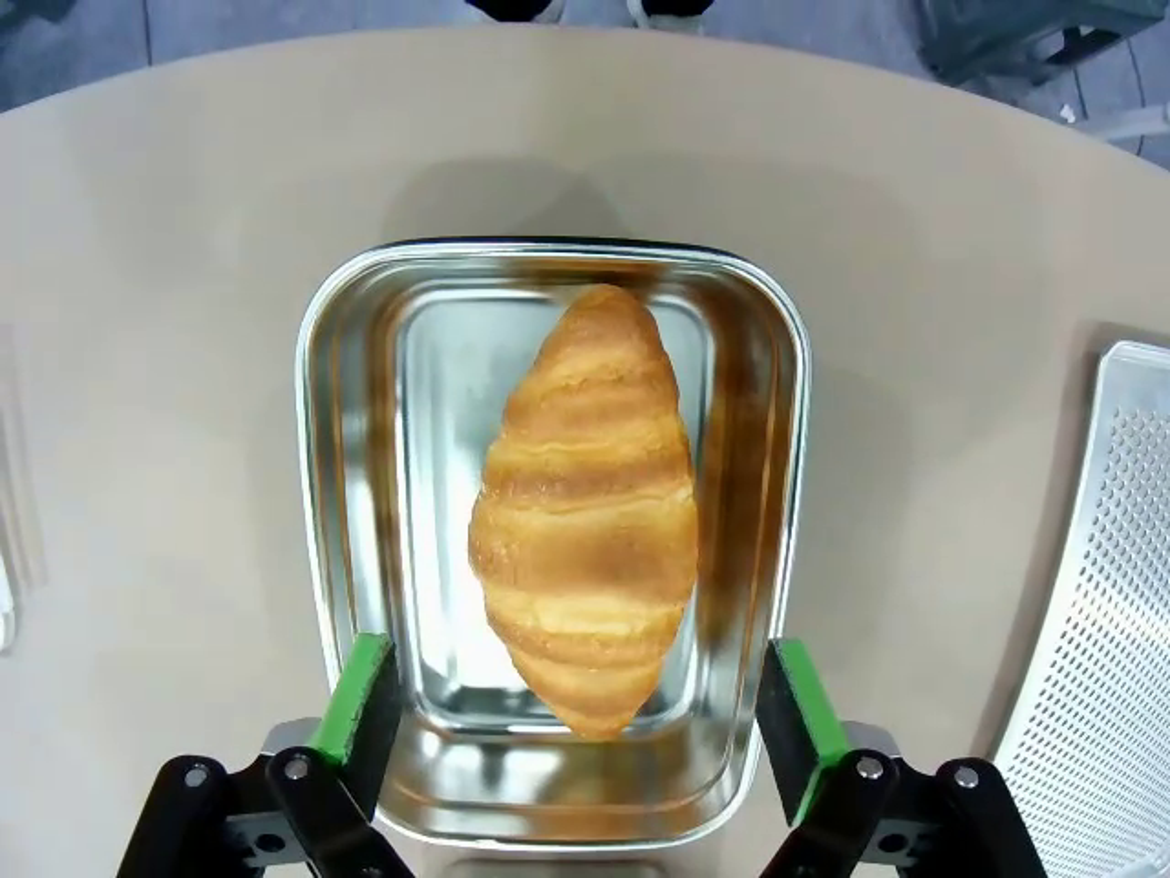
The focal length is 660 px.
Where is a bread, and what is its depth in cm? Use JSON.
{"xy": [582, 544], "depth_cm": 17.2}
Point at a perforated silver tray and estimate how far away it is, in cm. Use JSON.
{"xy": [1083, 758], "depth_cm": 26.9}
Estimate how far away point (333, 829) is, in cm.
7.4
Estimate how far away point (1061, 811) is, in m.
0.282
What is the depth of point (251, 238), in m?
0.193
